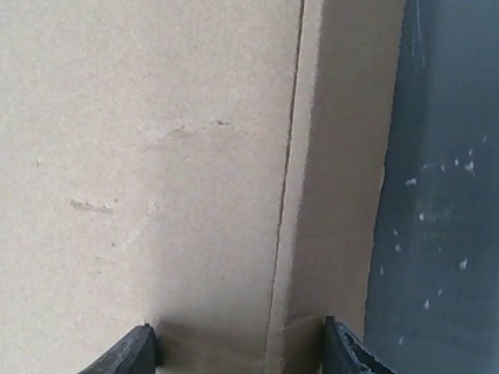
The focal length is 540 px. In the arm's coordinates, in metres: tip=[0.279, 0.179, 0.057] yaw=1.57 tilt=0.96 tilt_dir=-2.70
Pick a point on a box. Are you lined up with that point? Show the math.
Box: pixel (87, 134)
Where the gripper would land if lowered straight down: (240, 334)
Gap right in the image ≈ -0.038 m
Gap up in the image ≈ 0.055 m
Image right, in the arm's axes = (cos(yaw), sin(yaw)) = (cos(1.57), sin(1.57)) = (0.001, 1.000)
Image up, in the arm's axes = (-sin(yaw), cos(yaw)) = (-1.000, 0.001)
Move = gap right × image right + gap up × image up = -0.038 × (0.001, 1.000) + 0.055 × (-1.000, 0.001) = (-0.055, -0.038) m
Goal = tip + move = (0.279, 0.179) + (-0.055, -0.038) = (0.224, 0.141) m
Distance to move = √((-0.055)² + (-0.038)²) = 0.067 m
Lined up (within 0.02 m)? 0.067 ≥ 0.02, so no
